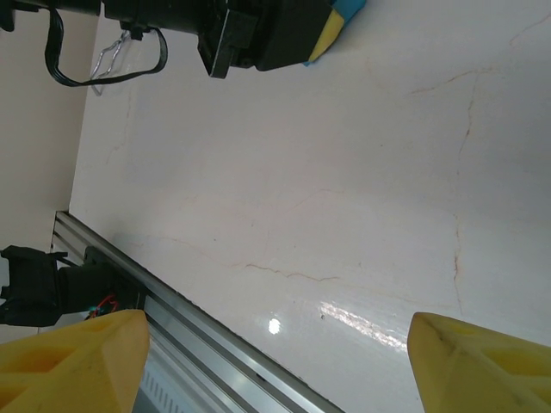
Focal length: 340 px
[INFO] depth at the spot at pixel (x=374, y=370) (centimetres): 22
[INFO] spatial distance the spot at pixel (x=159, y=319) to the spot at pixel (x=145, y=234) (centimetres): 11
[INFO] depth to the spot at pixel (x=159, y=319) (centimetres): 40
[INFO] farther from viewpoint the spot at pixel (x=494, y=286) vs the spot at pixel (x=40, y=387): spot at pixel (x=494, y=286)
